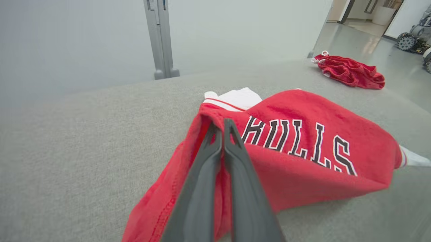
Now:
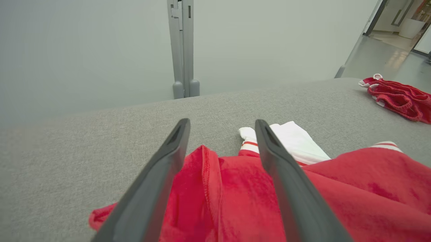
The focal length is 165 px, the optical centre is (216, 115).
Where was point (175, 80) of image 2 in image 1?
[156, 68]
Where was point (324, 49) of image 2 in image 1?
[293, 36]
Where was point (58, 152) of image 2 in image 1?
[60, 118]
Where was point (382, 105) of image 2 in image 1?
[328, 75]
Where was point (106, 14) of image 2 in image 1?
[88, 9]
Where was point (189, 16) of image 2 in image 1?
[164, 9]
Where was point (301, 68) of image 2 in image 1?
[273, 54]
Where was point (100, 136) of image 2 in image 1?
[94, 106]
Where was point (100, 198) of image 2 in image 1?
[98, 142]
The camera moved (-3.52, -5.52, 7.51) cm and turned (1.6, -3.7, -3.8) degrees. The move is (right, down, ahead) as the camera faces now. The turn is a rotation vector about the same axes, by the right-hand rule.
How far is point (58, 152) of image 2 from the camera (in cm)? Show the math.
Match in image 1: (60, 118)
Lens distortion: too large to triangulate
Depth by eye ≈ 21.5 cm
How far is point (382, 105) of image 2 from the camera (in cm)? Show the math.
Match in image 1: (328, 75)
Lens distortion: too large to triangulate
Depth by eye ≈ 37.8 cm
